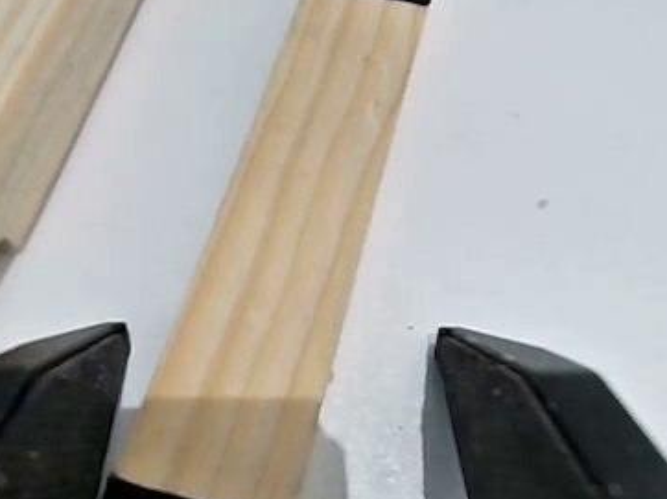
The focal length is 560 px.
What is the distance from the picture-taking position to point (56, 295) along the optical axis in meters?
0.11

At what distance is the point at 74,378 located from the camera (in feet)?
0.25

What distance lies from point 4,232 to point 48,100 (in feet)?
0.10

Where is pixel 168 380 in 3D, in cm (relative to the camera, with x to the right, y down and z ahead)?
(-2.8, 2.2, 9.0)

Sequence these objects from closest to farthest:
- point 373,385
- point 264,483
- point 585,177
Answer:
point 264,483 → point 373,385 → point 585,177

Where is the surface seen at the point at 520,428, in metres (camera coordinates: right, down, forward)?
(0.024, 0.023, 0.072)

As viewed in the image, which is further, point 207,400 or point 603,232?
point 603,232

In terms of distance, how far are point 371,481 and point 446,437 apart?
0.64 inches

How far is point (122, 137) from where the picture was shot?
0.430 feet

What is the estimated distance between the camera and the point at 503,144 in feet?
0.44

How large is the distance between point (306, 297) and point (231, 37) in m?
0.08

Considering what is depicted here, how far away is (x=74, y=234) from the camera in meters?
0.12

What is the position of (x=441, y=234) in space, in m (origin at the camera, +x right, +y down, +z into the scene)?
(0.023, -0.003, 0.122)

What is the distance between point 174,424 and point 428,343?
0.05m

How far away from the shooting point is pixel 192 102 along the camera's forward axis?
13.7 centimetres

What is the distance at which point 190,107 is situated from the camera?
136 mm

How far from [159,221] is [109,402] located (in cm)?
4.6

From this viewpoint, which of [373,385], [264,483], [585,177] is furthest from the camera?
[585,177]

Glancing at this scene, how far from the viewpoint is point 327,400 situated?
10.4cm

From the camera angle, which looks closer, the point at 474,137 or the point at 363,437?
the point at 363,437

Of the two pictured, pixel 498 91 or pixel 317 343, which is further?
pixel 498 91

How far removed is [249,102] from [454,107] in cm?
4.8

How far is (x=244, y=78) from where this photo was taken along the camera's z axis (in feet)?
0.46
